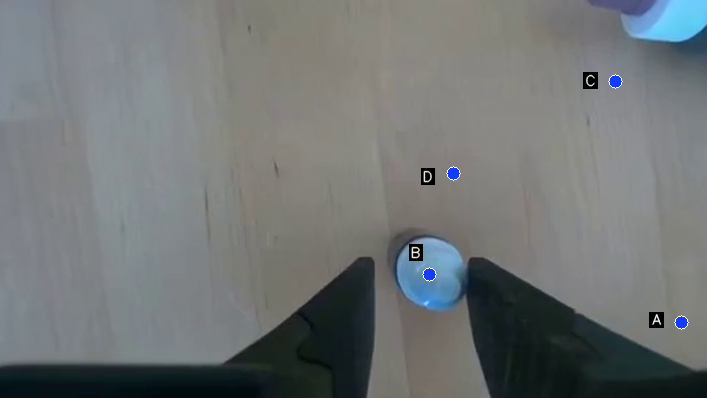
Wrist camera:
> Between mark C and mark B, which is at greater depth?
Mark C
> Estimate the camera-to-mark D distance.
5.5 in
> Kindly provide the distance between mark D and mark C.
2.5 in
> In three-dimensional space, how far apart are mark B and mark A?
4.3 in
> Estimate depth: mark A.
5.6 in
